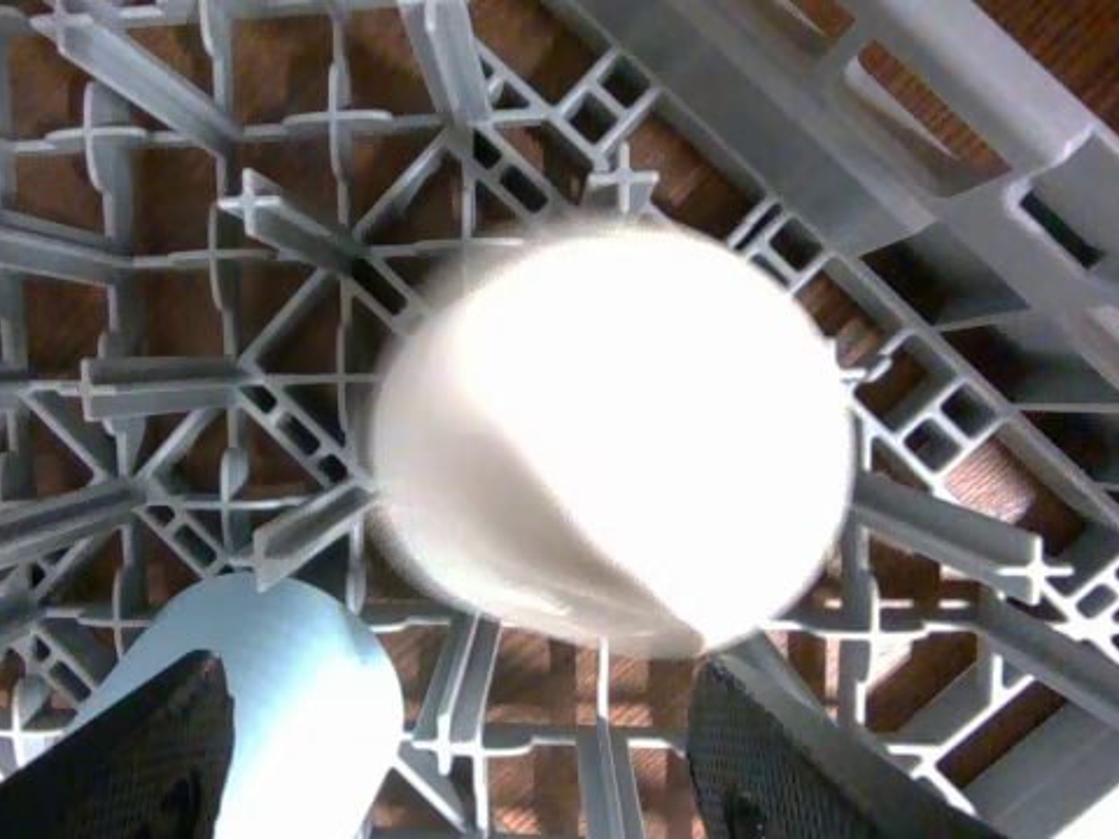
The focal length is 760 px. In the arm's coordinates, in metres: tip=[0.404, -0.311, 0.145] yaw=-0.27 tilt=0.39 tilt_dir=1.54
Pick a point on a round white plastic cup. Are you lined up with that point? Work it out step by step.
Round white plastic cup: at (313, 679)
Where the gripper would land: (508, 508)
Gap right in the picture ≈ -0.042 m
Gap up in the picture ≈ -0.030 m
Picture right, in the arm's axes = (cos(yaw), sin(yaw)) = (cos(-0.27), sin(-0.27)) = (0.964, -0.267)
Picture up, in the arm's axes = (-sin(yaw), cos(yaw)) = (0.267, 0.964)
Move = gap right × picture right + gap up × picture up = -0.042 × (0.964, -0.267) + (-0.030) × (0.267, 0.964) = (-0.048, -0.018) m
Target = tip + move = (0.404, -0.311) + (-0.048, -0.018) = (0.356, -0.329) m
Distance to move = √((-0.048)² + (-0.018)²) = 0.051 m
Lined up (within 0.02 m)? 0.051 ≥ 0.02, so no
